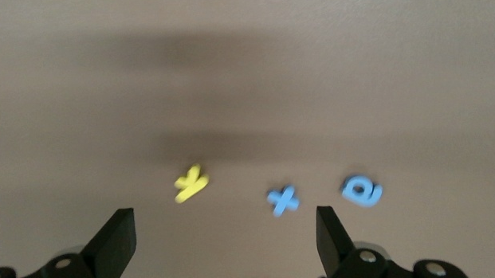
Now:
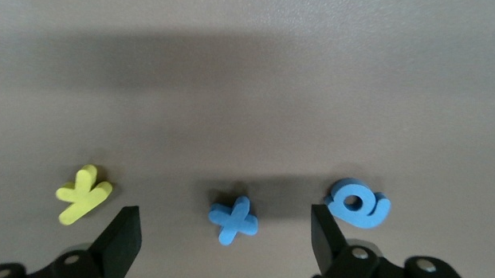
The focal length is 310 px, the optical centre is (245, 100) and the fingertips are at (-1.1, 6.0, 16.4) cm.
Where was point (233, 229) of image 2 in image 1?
[282, 207]
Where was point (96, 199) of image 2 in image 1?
[198, 186]
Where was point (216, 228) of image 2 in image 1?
[271, 206]
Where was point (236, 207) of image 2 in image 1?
[285, 192]
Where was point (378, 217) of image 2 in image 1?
[374, 199]
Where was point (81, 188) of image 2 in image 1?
[190, 179]
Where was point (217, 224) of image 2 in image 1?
[271, 203]
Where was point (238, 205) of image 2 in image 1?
[286, 190]
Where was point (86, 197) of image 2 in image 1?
[192, 185]
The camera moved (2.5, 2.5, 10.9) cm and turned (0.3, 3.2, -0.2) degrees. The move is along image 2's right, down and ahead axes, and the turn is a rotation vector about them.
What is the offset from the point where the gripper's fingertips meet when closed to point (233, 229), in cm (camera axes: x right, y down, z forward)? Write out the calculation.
Same point in image 1: (282, 207)
Lens distortion: small
With the camera's turn undone = (282, 207) rotated by (-0.3, -3.2, 0.2) degrees = (264, 208)
Disparity in x = 264 - 233 = 31 px
Pixels from centre = 264 - 245 = 19 px
Depth = (focal length * move right - pixels from centre * move ahead) / disparity = (310 * 2.5 - 19 * 10.9) / 31 = (775 - 207.1) / 31 = 567.9 / 31 = 18.3 cm
Right of the camera = (x - centre x) * depth / focal length = (233 - 245) * 18.3 / 310 = -0.7 cm
Down from the camera = (y - centre y) * depth / focal length = (229 - 100) * 18.3 / 310 = 7.6 cm
From the fingertips = (right, down, depth) - fingertips = (-0.7, 7.6, 18.3) - (-1.1, 6.0, 16.4) = (0.4, 1.6, 1.9) cm
Between the fingers? no
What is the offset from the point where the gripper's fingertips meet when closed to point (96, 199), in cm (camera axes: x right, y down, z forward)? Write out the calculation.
Same point in image 1: (198, 186)
Lens distortion: small
With the camera's turn undone = (198, 186) rotated by (-0.3, -3.2, 0.2) degrees = (180, 188)
Disparity in x = 180 - 96 = 84 px
Pixels from centre = 180 - 245 = -65 px
Depth = (focal length * move right - pixels from centre * move ahead) / disparity = (310 * 2.5 - (-65) * 10.9) / 84 = (775 - (-708.5)) / 84 = 1483.5 / 84 = 17.7 cm
Right of the camera: about -8.6 cm
Down from the camera: about 5.7 cm
From the fingertips = (right, down, depth) - fingertips = (-8.6, 5.7, 17.7) - (-1.1, 6.0, 16.4) = (-7.5, -0.3, 1.3) cm
Between the fingers? no
